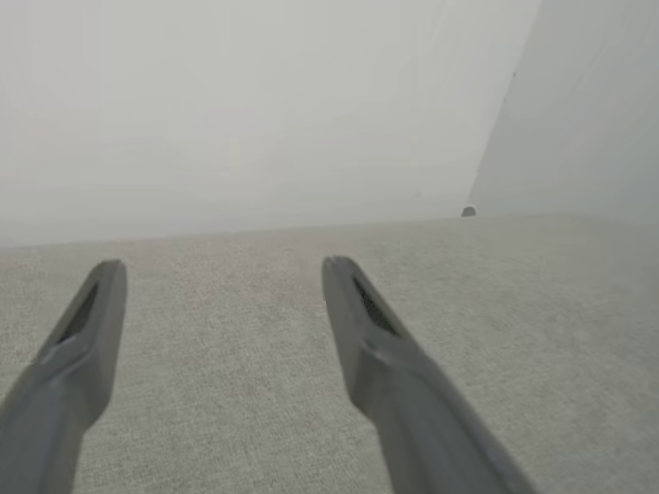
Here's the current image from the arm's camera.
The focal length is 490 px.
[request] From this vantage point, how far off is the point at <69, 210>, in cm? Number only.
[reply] 47.9
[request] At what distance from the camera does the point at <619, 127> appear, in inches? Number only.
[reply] 36.2
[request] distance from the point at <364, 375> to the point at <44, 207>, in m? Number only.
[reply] 0.489
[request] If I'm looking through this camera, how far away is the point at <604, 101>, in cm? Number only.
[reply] 86.4
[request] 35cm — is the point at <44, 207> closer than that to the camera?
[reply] no
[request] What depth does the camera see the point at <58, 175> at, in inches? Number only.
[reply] 17.9
